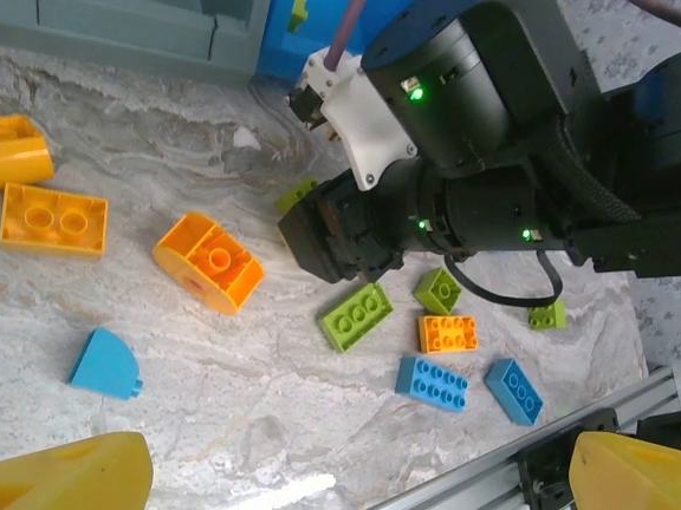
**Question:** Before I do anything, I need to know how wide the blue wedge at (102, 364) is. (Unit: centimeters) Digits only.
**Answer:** 3.4

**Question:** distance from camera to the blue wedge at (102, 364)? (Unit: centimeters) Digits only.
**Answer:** 23.9

